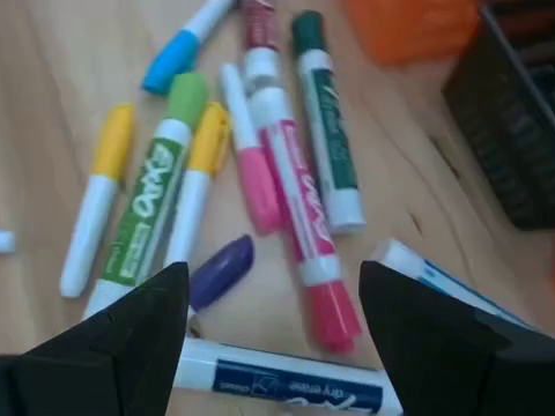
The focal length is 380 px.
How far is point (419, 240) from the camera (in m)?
0.181
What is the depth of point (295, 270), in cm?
16.8
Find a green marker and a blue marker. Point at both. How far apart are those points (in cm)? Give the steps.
Green marker: at (335, 169), depth ≈ 16.8 cm
Blue marker: at (174, 62), depth ≈ 18.2 cm
Difference across the image ≈ 9.2 cm
Depth difference = 18.2 - 16.8 = 1.4 cm
Straight-line distance = √(difference across the image² + depth difference²) = √(9.2² + 1.4²) = 9.3 cm
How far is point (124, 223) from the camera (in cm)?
14.9
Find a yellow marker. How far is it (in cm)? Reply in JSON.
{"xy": [215, 128], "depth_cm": 17.3}
